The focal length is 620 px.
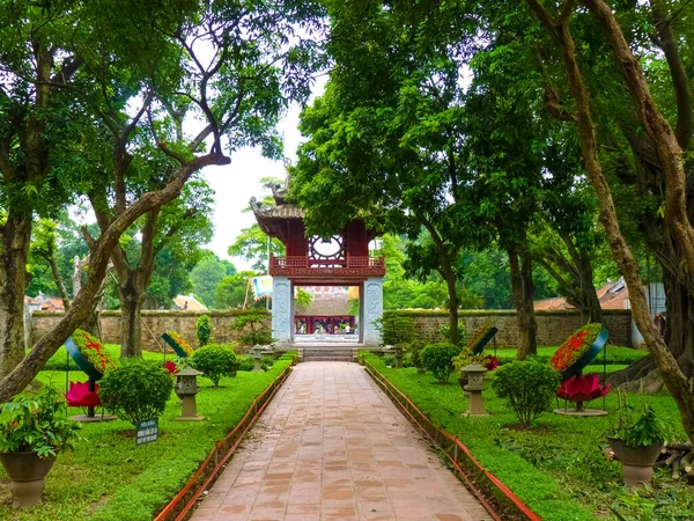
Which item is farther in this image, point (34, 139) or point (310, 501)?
point (34, 139)

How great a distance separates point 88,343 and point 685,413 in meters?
7.24

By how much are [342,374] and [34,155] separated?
992 cm

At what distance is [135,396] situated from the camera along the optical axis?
7.18 metres

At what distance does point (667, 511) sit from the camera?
420cm

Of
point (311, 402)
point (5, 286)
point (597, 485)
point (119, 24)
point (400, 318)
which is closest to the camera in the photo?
point (597, 485)

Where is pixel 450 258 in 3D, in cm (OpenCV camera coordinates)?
(233, -4, 1398)

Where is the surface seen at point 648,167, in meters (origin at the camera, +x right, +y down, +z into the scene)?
(5.27, -1.63, 10.85)

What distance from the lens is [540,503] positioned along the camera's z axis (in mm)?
4207

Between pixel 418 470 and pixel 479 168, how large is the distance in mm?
6531

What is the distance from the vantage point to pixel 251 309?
23688 mm

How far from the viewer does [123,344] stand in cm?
1429

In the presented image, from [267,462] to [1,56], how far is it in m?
7.14

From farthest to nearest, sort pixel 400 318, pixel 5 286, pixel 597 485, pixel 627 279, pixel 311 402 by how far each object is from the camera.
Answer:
pixel 400 318
pixel 311 402
pixel 5 286
pixel 597 485
pixel 627 279

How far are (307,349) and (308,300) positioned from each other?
33.6ft

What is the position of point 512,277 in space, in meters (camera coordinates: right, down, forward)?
(3.98, 0.40, 14.89)

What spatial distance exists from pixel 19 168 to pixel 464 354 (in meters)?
8.10

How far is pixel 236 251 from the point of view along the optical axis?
100 feet

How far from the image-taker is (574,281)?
20.9m

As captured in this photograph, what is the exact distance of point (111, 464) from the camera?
5.95 meters

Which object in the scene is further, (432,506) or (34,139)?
(34,139)

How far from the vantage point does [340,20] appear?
29.4ft

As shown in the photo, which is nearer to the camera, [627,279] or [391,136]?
[627,279]
